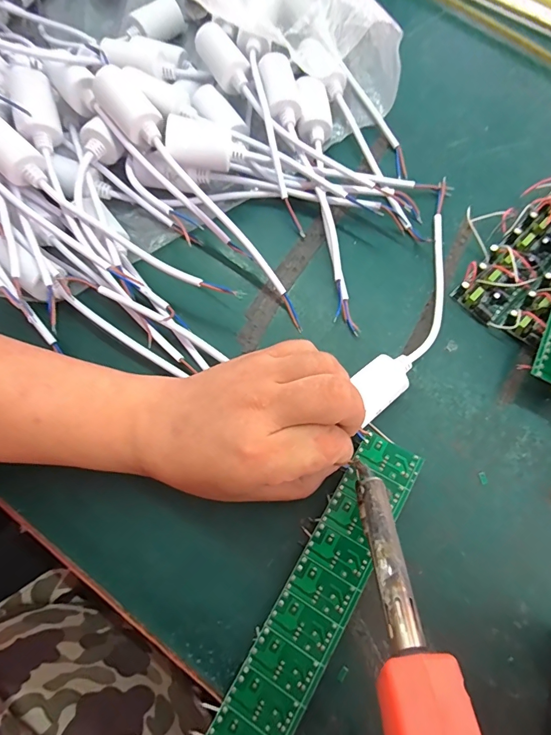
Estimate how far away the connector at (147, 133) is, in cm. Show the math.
Edges: (96, 74), (299, 322)
Physical span ≈ 23.7 cm
Span in pixels = √((299 - 96)² + (322 - 74)²) = 320 px
Focal length ≈ 400 px
Depth = focal length · physical span / span in pixels = 400 · 23.7 / 320 = 29.6 cm
